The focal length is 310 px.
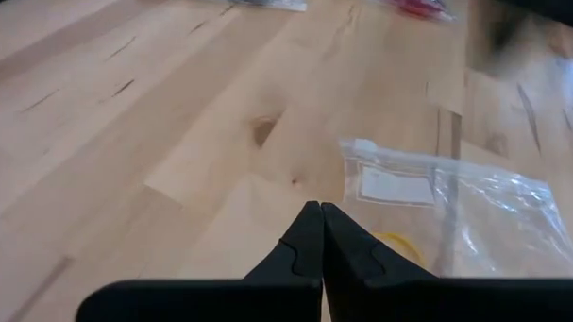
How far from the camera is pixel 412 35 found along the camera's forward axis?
325 millimetres

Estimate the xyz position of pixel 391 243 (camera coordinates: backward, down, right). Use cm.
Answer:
(-17.2, 4.7, 6.0)

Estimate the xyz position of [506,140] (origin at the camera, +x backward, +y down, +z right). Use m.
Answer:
(-0.249, -0.017, 0.183)

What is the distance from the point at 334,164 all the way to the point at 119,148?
0.129 meters

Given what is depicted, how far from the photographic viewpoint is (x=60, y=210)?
0.490 feet

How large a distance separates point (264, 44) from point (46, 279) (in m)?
0.217

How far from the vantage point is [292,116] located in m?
0.217

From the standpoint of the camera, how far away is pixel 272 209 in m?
0.171

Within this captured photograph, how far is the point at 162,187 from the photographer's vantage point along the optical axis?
16.7cm

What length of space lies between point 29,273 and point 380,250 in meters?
0.148

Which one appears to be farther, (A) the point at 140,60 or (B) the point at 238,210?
(A) the point at 140,60

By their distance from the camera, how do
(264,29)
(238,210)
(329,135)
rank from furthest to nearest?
(264,29)
(329,135)
(238,210)

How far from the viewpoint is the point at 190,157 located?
0.595 ft

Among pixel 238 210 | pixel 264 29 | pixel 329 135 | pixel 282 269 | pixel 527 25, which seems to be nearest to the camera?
pixel 282 269

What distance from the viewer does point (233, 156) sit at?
0.616 ft

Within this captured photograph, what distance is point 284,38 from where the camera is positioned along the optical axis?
0.900 ft

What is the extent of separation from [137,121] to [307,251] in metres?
0.162

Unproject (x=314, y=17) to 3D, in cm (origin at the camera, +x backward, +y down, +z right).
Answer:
(-30.6, -14.4, 2.8)

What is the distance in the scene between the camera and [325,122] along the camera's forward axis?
220mm

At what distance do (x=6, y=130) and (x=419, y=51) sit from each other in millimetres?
334

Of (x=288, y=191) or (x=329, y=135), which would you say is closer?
(x=288, y=191)

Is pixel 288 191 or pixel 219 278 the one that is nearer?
pixel 219 278

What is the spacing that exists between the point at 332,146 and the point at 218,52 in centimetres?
12.1
